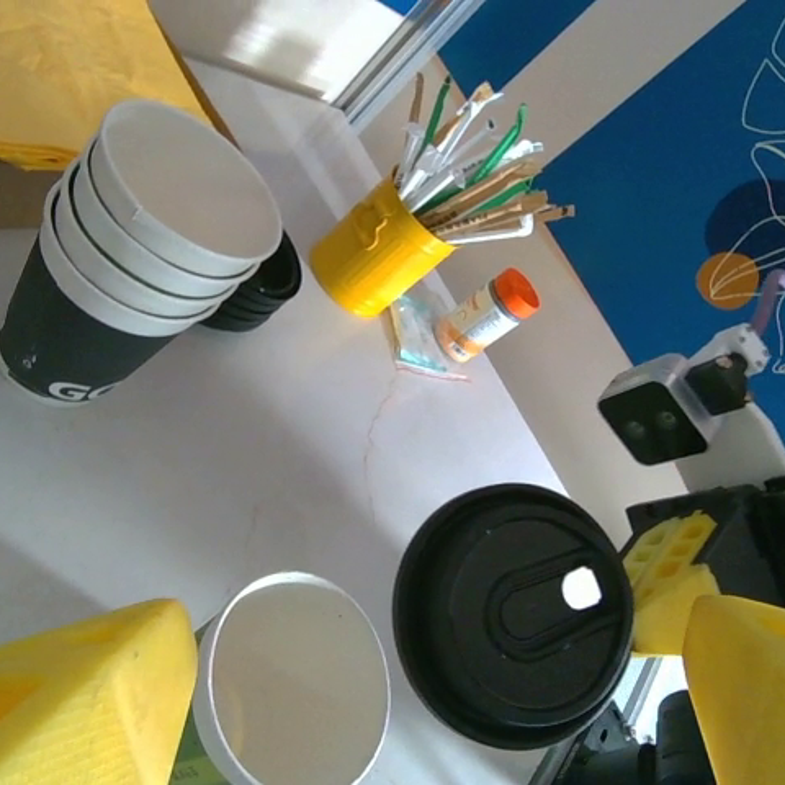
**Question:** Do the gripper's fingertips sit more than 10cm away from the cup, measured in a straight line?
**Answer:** Yes

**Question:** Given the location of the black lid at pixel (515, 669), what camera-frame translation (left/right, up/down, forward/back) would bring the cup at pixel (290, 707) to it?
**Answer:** Right: 9.4cm / up: 6.1cm / back: 9.9cm

